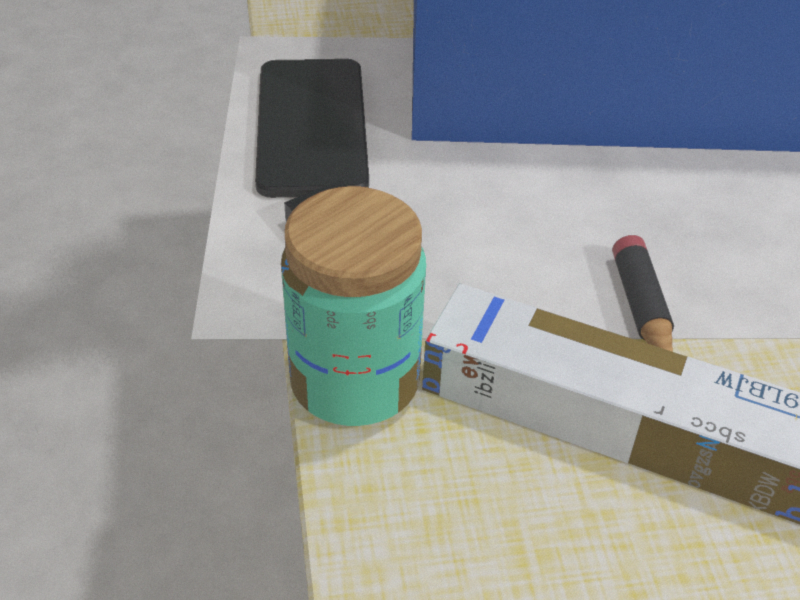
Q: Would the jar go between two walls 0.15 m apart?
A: Yes.
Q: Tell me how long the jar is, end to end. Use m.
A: 0.113 m.
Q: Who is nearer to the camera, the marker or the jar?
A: The jar.
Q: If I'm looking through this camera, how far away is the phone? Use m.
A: 0.660 m.
